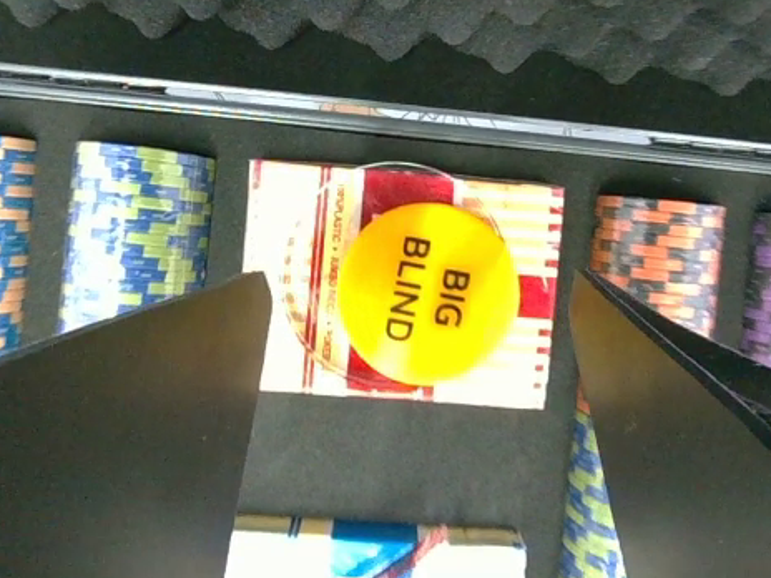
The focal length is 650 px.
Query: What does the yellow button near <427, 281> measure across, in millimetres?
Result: ~48 millimetres
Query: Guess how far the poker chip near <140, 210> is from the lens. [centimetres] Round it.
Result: ~17 centimetres
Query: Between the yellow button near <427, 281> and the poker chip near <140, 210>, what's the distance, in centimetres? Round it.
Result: ~8 centimetres
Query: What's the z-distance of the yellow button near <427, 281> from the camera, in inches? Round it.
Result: ~7 inches
